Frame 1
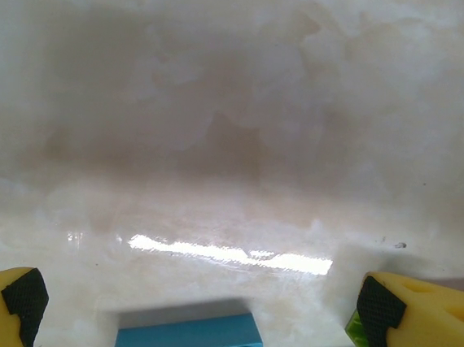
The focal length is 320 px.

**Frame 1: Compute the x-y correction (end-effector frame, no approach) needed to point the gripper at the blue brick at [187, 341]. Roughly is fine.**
Left: 1 cm; down: 6 cm.

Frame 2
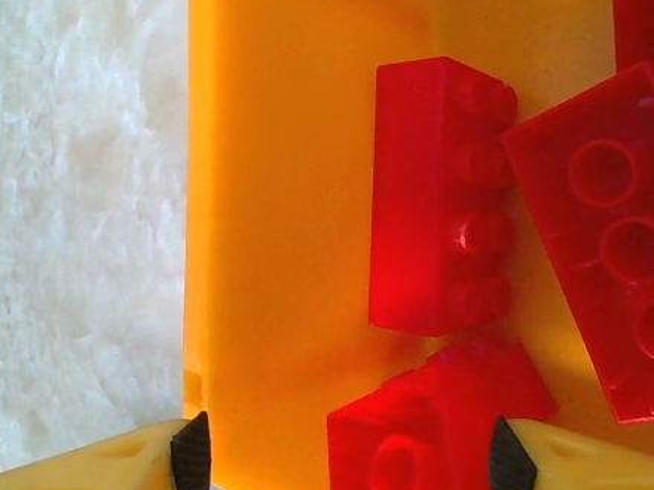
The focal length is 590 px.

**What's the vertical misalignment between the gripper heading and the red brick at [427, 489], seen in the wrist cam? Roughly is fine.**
Down: 2 cm.

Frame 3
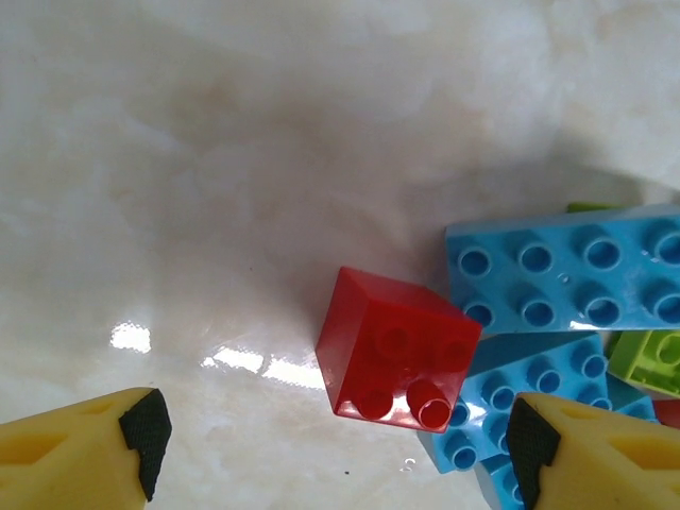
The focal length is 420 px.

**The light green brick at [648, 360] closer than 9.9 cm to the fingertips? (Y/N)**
N.

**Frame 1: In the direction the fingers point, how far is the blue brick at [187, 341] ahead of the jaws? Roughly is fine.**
~2 cm.

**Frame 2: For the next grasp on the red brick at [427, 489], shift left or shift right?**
Right.

